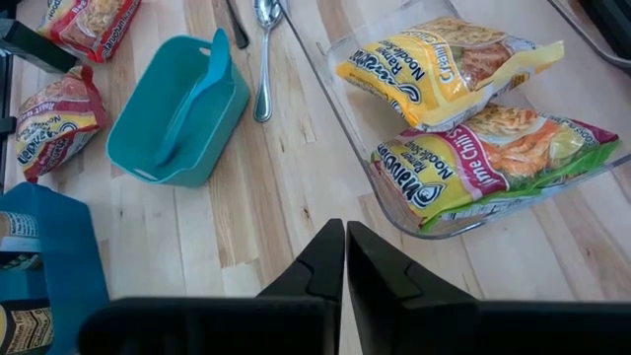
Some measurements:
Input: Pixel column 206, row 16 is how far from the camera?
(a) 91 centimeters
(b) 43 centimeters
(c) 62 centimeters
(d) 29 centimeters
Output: (b)
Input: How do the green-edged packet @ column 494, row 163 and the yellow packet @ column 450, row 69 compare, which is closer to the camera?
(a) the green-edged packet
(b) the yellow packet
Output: (a)
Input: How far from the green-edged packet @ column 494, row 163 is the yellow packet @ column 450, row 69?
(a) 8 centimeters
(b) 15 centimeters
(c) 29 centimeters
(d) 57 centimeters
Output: (a)
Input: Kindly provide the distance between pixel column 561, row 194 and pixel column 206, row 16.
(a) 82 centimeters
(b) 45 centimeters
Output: (b)
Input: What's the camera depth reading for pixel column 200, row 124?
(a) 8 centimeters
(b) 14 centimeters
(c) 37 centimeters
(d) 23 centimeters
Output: (c)
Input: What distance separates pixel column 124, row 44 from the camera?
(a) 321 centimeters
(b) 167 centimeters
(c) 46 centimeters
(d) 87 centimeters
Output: (c)
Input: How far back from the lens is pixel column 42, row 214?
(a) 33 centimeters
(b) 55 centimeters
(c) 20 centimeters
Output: (a)
